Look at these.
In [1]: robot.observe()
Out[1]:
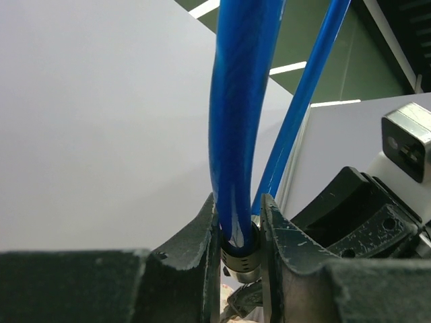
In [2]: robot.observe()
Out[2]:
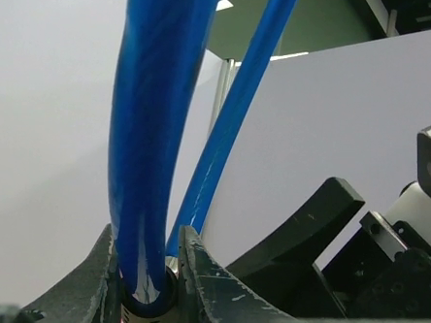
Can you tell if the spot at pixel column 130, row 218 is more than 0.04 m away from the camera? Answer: yes
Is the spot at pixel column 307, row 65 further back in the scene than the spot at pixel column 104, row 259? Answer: yes
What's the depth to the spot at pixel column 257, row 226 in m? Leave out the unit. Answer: 1.090
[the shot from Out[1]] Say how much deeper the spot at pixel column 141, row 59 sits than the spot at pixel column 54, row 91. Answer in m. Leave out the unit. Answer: 0.115
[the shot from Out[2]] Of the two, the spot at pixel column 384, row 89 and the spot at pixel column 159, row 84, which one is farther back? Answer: spot at pixel column 384, row 89
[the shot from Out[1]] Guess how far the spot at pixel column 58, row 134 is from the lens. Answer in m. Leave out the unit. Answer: 0.676
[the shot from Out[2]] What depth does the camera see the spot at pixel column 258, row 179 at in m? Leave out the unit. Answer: 1.125
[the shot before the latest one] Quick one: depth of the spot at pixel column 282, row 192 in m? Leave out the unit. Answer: 1.158
